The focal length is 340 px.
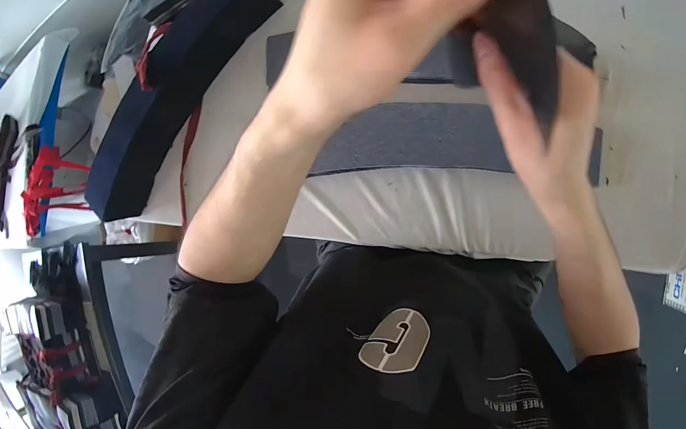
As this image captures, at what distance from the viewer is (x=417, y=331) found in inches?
12.03

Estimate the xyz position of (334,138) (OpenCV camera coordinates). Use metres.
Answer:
(-0.013, -0.108, 0.470)

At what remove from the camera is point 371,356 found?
10.39 inches

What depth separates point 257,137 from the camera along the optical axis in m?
0.172

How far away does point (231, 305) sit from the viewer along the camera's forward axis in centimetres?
26.6

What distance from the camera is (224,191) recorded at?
0.212 metres

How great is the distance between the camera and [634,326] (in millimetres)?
209

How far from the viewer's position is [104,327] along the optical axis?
747 mm

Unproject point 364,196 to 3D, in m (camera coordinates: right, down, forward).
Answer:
(0.031, -0.026, 0.477)

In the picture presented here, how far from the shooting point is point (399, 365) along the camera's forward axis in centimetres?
25.6

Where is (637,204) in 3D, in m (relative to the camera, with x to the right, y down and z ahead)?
(0.460, -0.026, 0.377)

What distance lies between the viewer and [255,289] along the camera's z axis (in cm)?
30.3
